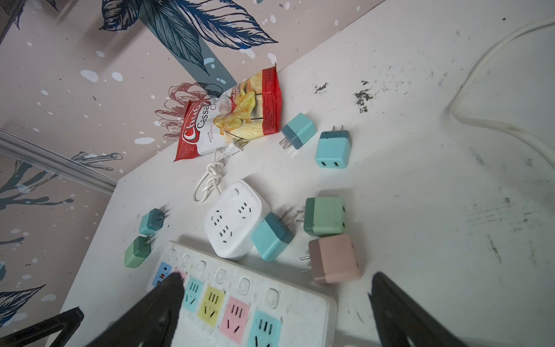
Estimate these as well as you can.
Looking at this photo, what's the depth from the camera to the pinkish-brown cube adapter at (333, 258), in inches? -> 7.9 inches.
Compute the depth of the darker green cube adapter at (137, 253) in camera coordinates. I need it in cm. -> Somewhere near 39.5 centimetres.
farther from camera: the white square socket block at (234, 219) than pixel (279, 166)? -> No
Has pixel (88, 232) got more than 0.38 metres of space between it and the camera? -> Yes
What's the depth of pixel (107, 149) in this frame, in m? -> 0.648 metres.
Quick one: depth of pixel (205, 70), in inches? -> 19.8 inches, roughly.
